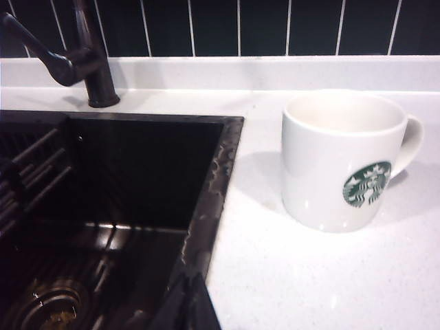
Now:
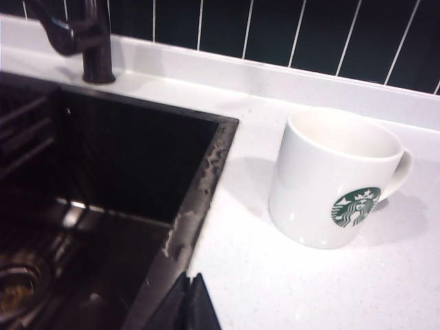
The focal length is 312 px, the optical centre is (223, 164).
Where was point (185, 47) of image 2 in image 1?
[181, 56]
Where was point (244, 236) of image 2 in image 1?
[261, 231]
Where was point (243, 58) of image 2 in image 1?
[239, 55]
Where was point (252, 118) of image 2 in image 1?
[257, 113]
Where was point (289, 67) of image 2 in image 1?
[287, 55]
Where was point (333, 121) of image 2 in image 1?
[332, 101]
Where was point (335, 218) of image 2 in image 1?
[348, 200]
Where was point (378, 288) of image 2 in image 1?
[406, 264]
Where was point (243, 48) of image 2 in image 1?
[238, 46]
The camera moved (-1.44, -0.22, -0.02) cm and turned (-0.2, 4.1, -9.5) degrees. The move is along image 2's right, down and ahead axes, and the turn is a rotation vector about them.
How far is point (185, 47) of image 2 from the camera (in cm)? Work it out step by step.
Match in image 1: (181, 56)
Lens distortion: small
Corrected for the turn = (181, 56) rotated by (0.2, -4.1, 9.5) degrees = (177, 46)
Shift in x = 177 - 185 = -8 px, too small to triangulate
Estimated depth ≈ 52.8 cm
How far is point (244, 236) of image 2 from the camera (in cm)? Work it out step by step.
Match in image 1: (261, 231)
Lens distortion: small
Corrected for the turn = (261, 231) rotated by (0.2, -4.1, 9.5) degrees = (227, 233)
Shift in x = 227 - 244 = -17 px
Pixels from centre = 227 - 223 = 4 px
Depth = (focal length * move right - pixels from centre * move ahead) / shift = (312 * (-1.44) - 4 * (-0.02)) / (-17) = (-449.28 - (-0.08)) / (-17) = -449.2 / (-17) = 26.4 cm
